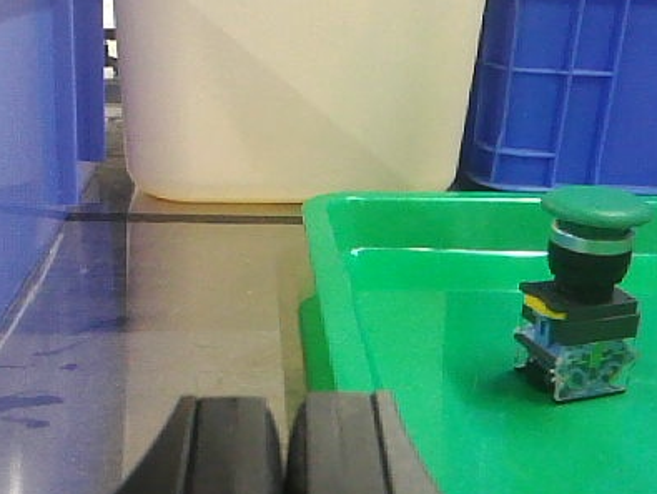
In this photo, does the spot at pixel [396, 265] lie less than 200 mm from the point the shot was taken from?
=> no
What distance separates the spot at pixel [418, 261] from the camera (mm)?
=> approximately 446 mm
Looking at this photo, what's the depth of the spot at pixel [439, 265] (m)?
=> approximately 0.443 m
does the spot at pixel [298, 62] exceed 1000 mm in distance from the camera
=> no
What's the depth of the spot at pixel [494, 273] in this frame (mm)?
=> approximately 439 mm
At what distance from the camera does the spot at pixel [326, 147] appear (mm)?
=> approximately 518 mm
